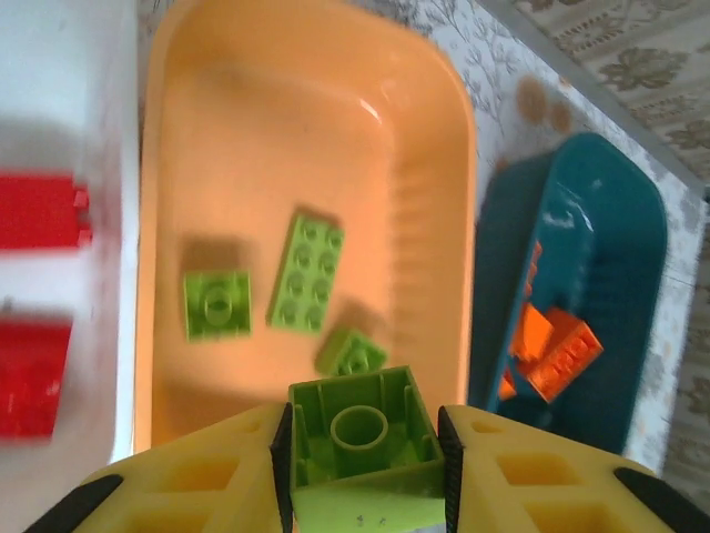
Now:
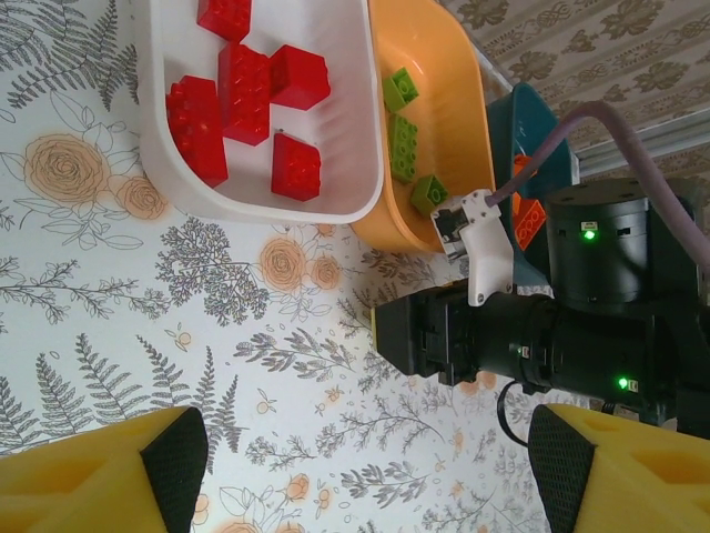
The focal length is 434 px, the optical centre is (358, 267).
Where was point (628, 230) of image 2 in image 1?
moved
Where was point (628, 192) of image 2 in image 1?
moved
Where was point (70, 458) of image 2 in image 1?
on the gripper
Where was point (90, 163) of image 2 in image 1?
out of view
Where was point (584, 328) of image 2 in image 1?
moved
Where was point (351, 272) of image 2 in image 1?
hidden
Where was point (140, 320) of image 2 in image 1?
out of view
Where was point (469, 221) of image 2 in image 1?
out of view
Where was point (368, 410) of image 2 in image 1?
out of view
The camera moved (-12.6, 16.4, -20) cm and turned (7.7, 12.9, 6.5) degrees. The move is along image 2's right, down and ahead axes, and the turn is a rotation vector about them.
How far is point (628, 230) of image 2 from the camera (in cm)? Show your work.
Same point in image 1: it moved, so can't triangulate
Depth by eye ≈ 20.3 cm
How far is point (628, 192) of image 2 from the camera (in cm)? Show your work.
Same point in image 1: it moved, so can't triangulate
Depth by eye ≈ 21.1 cm
